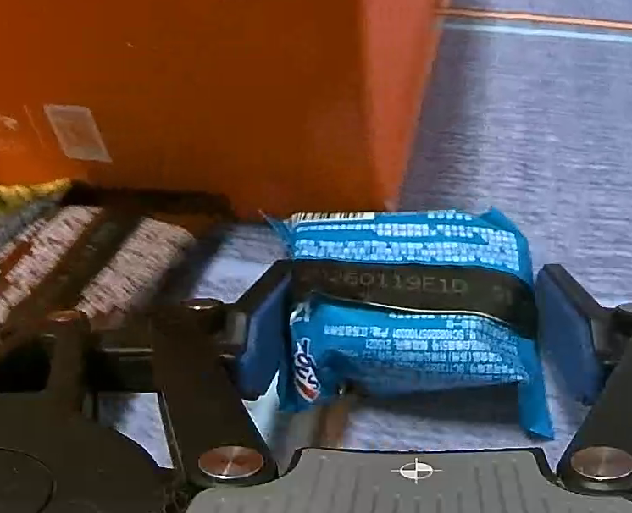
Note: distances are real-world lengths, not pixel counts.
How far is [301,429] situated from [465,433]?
41mm

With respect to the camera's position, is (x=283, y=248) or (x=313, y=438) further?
(x=283, y=248)

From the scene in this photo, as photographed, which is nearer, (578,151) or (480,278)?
(480,278)

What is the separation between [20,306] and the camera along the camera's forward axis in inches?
6.50

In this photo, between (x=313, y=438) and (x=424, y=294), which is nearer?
(x=424, y=294)

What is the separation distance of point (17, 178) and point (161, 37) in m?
0.106

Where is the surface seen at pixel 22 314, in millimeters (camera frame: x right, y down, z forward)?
(-82, 19, 162)

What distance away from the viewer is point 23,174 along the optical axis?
0.222m

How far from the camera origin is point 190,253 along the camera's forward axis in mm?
203

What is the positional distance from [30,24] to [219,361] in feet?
0.433

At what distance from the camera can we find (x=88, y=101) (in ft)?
0.598

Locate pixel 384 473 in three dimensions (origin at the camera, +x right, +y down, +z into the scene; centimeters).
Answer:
(0.6, 2.3, 6.3)

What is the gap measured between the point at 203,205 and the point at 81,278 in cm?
4.7

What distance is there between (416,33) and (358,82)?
2.82 inches

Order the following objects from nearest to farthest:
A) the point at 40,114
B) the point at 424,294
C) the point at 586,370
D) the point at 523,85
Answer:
1. the point at 586,370
2. the point at 424,294
3. the point at 40,114
4. the point at 523,85

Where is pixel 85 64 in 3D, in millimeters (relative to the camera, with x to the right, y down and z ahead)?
(-69, -52, 171)

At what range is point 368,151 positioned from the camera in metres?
0.171

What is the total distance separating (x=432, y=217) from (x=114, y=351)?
3.04 inches

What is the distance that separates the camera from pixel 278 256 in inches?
7.79

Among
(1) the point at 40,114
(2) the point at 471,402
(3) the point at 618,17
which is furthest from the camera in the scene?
(3) the point at 618,17

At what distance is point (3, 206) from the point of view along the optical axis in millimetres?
191

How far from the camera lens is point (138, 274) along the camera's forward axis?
0.174m

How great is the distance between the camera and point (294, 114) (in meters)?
0.167
